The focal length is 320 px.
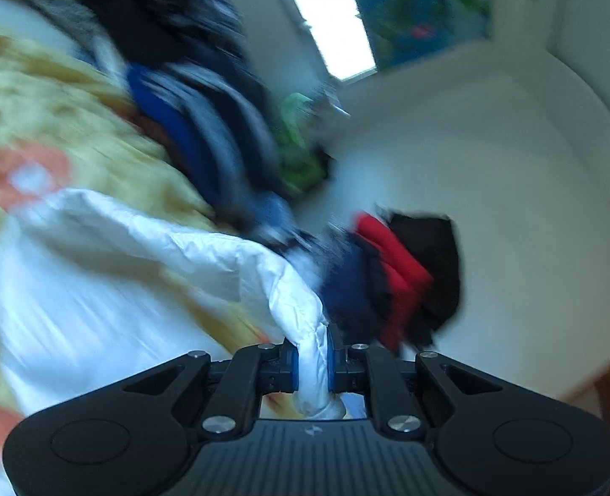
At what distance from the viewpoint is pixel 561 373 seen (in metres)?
1.513

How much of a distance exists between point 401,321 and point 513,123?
2.020 meters

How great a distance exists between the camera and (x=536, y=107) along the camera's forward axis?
2.083 metres

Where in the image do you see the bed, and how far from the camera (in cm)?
[62,143], 23.1 cm

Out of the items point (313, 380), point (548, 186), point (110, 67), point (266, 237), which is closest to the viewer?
point (313, 380)

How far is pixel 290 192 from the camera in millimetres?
2195

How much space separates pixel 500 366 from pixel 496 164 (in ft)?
4.951

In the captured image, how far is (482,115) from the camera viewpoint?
225.5 cm

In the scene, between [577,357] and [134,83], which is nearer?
[134,83]

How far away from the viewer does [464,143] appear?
7.358 feet

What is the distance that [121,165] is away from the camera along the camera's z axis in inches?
11.00

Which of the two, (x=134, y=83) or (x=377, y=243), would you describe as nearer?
(x=134, y=83)

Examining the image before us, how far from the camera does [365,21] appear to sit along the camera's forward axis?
1.663 metres

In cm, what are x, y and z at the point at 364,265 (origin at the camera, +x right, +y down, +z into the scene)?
(28.7, 8.3, 152.3)

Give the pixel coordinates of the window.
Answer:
(329, 24)

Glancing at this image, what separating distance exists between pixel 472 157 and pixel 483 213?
19.63 inches

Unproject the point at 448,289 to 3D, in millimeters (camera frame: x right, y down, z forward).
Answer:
(798, 227, 1628)

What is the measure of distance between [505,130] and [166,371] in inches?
113.23

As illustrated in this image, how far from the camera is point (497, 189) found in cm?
204.1
